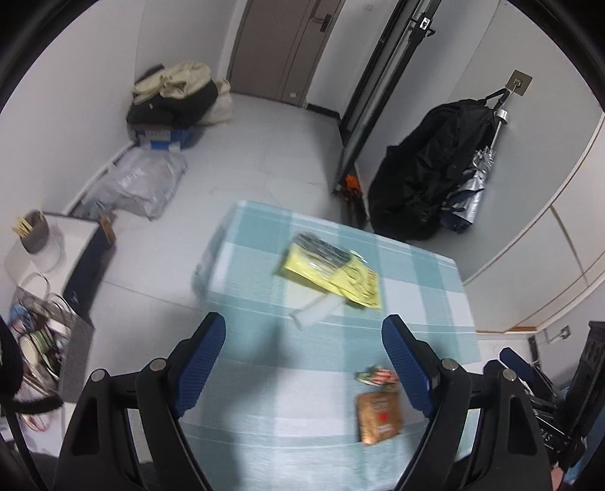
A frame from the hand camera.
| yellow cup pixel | not in view |
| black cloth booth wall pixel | not found |
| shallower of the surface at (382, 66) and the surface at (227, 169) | the surface at (227, 169) |
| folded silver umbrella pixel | (470, 198) |
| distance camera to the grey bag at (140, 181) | 0.645 metres |
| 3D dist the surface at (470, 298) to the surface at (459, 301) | 0.239 metres |
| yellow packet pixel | (333, 270) |
